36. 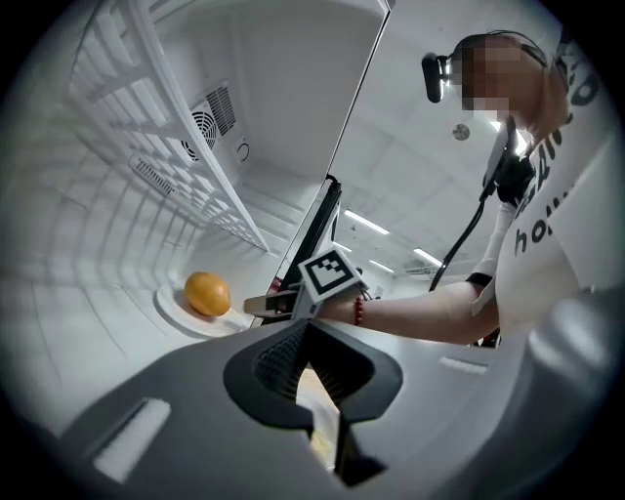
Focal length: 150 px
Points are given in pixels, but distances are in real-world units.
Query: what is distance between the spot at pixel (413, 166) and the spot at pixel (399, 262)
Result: 3.97 metres.
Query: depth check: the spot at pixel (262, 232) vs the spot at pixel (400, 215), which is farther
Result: The spot at pixel (400, 215).
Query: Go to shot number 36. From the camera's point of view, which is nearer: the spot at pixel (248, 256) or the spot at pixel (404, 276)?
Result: The spot at pixel (248, 256).
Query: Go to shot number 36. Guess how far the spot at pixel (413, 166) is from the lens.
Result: 2.31 metres.
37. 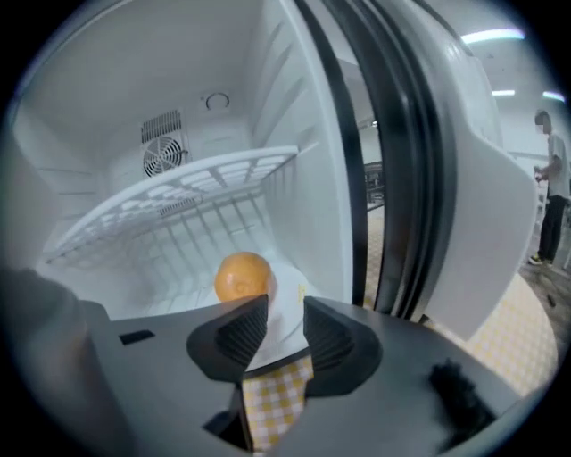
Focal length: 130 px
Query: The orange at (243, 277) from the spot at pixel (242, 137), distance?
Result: 0.25 metres.
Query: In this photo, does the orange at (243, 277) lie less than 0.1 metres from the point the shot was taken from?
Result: Nope.
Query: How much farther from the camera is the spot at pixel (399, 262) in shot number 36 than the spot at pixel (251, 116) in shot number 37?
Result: 5.12 metres.
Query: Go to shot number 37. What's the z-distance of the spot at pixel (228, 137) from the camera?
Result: 0.22 metres.
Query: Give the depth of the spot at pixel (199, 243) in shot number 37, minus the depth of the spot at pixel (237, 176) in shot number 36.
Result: -0.09 metres.
